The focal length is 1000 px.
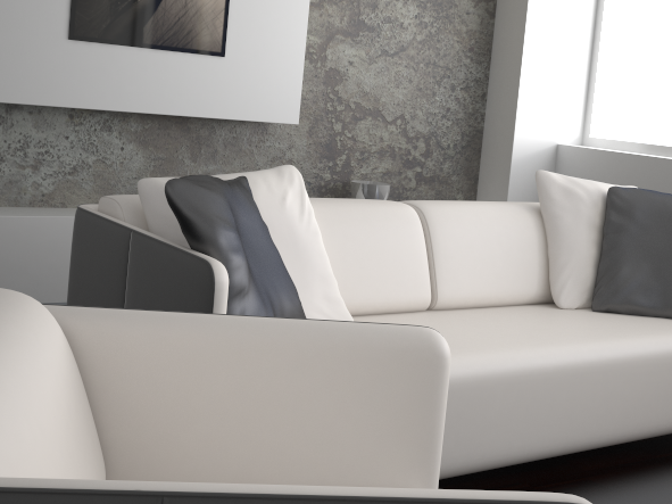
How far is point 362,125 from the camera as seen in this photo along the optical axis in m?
5.56

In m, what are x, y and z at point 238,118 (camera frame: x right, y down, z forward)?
(-0.47, -0.65, 4.86)

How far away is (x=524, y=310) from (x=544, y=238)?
315mm

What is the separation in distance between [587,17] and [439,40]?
0.97m

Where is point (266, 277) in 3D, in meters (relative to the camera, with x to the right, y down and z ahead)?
(-0.17, 0.06, 2.54)

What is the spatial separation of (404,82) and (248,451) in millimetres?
4193

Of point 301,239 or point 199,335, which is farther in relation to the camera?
point 301,239

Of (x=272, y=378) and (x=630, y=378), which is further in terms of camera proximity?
(x=630, y=378)

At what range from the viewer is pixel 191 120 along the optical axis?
16.5 feet

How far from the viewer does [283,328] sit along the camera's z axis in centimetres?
169

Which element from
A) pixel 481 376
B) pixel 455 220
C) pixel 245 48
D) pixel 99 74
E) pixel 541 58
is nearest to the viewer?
pixel 481 376

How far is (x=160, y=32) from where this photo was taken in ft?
15.0

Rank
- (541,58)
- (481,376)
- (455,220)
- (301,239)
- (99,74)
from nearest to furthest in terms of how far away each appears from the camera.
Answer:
(481,376) < (301,239) < (455,220) < (99,74) < (541,58)

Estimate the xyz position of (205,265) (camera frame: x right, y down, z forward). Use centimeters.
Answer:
(-29, 3, 222)

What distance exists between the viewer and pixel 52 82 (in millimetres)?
4369

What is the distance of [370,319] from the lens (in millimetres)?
3106

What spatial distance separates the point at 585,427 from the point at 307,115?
2.86 metres

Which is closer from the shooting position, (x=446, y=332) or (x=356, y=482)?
(x=356, y=482)

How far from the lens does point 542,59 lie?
580 cm

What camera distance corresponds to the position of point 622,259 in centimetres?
353

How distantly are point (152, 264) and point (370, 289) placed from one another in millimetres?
900

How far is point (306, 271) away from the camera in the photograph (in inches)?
114

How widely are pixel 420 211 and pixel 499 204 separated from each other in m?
0.39
